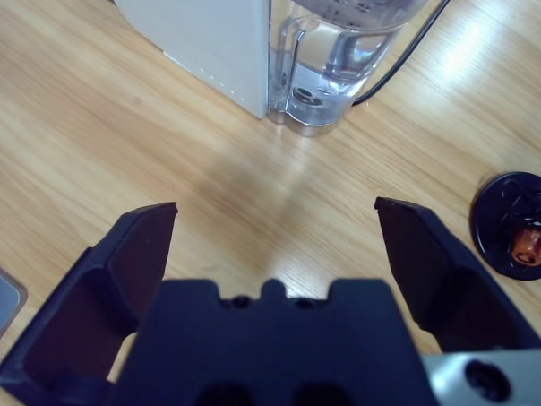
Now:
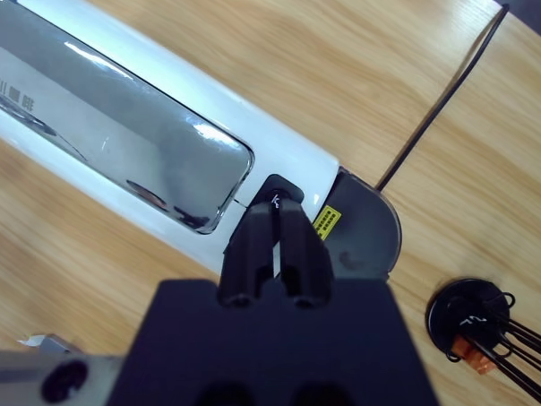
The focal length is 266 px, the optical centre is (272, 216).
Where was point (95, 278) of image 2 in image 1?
[30, 152]
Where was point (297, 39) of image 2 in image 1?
out of view
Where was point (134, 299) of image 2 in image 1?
[78, 184]
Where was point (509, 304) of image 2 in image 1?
out of view
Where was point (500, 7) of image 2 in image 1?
out of view
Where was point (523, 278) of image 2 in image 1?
out of view
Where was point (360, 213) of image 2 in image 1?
out of view
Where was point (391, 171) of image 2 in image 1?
[417, 40]
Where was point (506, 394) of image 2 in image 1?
out of view
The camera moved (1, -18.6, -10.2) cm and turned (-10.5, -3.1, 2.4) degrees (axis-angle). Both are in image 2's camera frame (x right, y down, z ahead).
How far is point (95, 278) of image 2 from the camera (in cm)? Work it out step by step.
Match in image 1: (30, 152)
Lens distortion: small
With the camera's turn undone = (30, 152) rotated by (10.5, 3.1, -2.4) degrees = (39, 112)
Shift in y = 112 - 278 = -166 px
Pixels from centre = 112 - 216 = -104 px
Depth = (focal length * move down - pixels from centre * move ahead) / shift = (266 * (-18.6) - (-104) * (-10.2)) / (-166) = (-4947.6 - 1060.8) / (-166) = -6008.4 / (-166) = 36.2 cm
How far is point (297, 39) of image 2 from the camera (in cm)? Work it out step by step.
Match in image 1: out of view, so can't triangulate
Estimated depth ≈ 32.6 cm
